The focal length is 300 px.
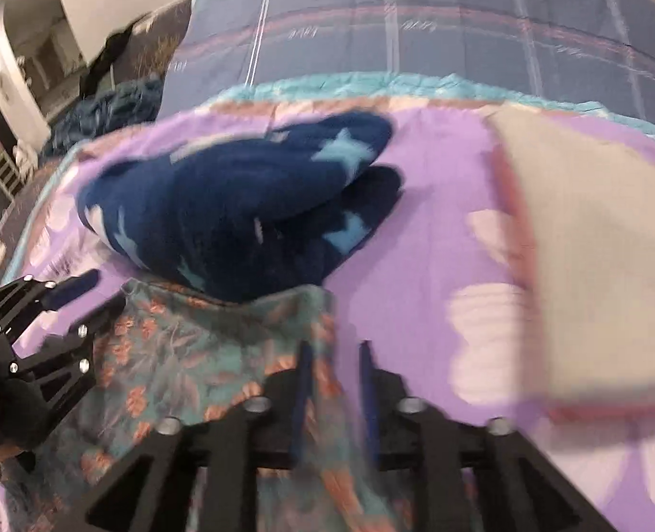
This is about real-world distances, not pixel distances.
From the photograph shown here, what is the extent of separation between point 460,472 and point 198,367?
0.131m

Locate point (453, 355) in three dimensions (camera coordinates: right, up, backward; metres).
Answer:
(0.058, -0.041, -0.123)

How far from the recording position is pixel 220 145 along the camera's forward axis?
152 mm

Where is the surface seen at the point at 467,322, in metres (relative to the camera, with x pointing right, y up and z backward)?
(0.069, -0.027, -0.134)

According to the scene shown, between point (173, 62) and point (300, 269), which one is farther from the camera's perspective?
point (173, 62)

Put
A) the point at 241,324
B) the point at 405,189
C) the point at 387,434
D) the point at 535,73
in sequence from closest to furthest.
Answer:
1. the point at 387,434
2. the point at 241,324
3. the point at 405,189
4. the point at 535,73

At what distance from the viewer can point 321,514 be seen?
3.11 inches

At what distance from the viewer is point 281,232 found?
14.4cm

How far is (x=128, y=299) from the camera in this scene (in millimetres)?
181

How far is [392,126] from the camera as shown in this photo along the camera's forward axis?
0.213 metres

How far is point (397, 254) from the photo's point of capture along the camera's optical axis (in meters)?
0.186

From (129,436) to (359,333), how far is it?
0.144m

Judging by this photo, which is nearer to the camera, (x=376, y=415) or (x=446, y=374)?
(x=376, y=415)

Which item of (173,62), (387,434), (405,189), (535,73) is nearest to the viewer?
(387,434)

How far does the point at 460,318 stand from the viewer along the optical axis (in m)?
0.137

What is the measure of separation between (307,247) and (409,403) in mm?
101

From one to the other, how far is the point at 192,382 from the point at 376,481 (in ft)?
0.329

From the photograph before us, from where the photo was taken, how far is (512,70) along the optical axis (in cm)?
41.5

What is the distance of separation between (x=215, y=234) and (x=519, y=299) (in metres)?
0.156

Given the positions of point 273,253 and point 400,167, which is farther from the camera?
point 400,167

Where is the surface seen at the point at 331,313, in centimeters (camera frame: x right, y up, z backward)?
(0.2, -2.2, -13.2)

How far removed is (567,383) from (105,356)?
24.8cm

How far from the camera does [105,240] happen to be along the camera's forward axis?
20.8 centimetres
